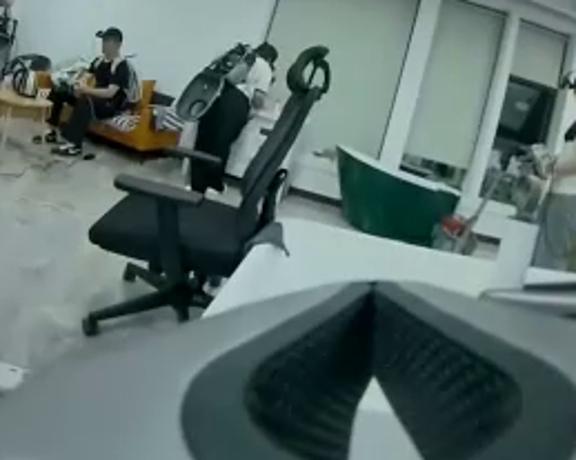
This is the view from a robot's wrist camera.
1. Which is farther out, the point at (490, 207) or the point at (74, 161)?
It's the point at (490, 207).
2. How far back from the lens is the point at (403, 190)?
254 centimetres or so.
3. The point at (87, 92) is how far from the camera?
Its depth is about 260 centimetres.
